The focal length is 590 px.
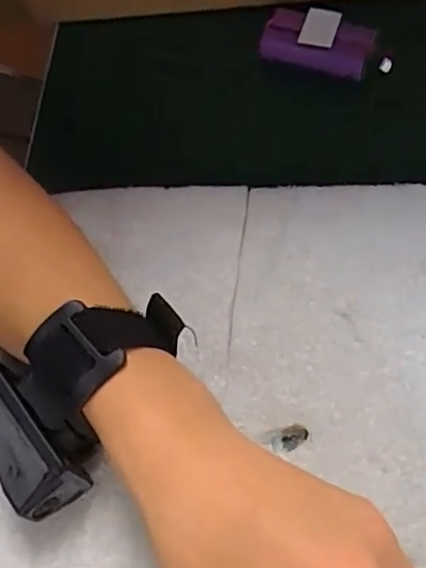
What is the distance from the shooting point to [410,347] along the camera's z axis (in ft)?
0.901

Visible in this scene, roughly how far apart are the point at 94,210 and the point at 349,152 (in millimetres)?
210

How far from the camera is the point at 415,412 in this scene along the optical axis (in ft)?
0.854

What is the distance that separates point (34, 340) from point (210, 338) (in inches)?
3.35

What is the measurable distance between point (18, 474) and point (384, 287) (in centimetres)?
18.8

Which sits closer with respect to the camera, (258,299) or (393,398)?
(393,398)

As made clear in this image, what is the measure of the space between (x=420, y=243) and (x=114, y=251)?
15.9cm

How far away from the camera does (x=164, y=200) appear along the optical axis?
0.334m

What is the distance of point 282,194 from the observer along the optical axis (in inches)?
12.79

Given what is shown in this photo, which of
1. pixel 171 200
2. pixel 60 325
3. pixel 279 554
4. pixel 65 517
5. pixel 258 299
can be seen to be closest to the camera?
pixel 279 554

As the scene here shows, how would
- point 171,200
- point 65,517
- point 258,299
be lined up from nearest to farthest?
point 65,517 → point 258,299 → point 171,200

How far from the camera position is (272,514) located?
0.620ft

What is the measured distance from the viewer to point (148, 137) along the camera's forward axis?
474 millimetres

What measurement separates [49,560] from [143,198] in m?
0.191

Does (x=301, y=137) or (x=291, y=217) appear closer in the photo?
(x=291, y=217)

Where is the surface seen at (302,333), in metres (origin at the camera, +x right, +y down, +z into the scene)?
(0.044, 0.024, 0.283)

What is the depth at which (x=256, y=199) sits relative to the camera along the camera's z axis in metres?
0.325

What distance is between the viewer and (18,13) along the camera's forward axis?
0.405m

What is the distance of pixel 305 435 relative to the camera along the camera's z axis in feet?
0.871

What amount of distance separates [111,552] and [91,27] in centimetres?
34.1

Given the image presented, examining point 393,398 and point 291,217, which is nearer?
point 393,398

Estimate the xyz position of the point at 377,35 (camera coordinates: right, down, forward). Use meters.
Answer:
(0.103, -0.152, 0.373)

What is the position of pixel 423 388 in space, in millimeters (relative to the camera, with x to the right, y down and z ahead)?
(98, 49, 266)
